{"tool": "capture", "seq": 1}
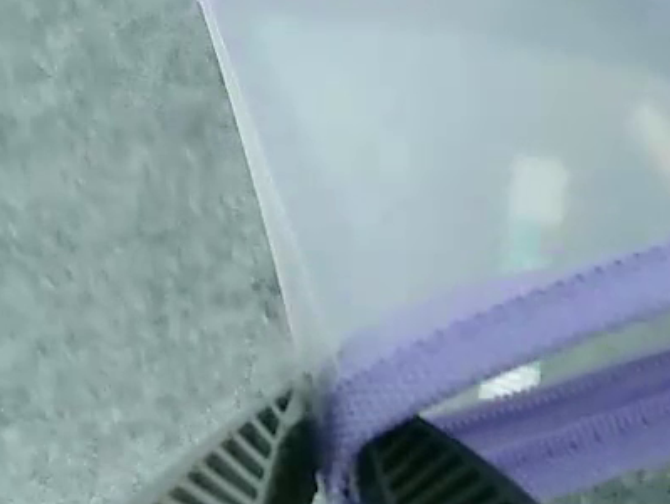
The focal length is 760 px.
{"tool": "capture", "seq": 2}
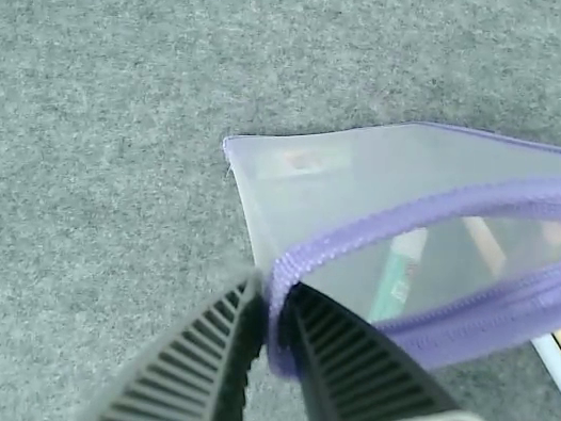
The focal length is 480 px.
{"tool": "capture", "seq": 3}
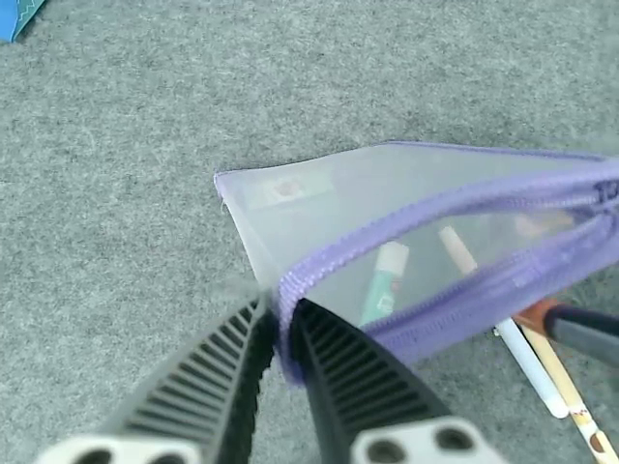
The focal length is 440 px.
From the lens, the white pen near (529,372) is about 29.0 centimetres away.
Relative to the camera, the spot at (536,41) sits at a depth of 34.5 centimetres.
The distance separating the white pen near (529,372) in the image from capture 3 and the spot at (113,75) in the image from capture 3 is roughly 36.4 centimetres.
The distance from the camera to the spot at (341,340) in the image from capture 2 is 10.0 centimetres.
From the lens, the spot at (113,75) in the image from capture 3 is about 33.1 centimetres away.
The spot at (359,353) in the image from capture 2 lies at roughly 9.5 centimetres from the camera.
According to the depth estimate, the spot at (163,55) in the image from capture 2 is 33.2 centimetres from the camera.
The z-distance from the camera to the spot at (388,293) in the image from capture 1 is 24.6 centimetres.
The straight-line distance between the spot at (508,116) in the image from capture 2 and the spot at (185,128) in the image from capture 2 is 21.6 centimetres.
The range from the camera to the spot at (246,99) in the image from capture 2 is 32.4 centimetres.
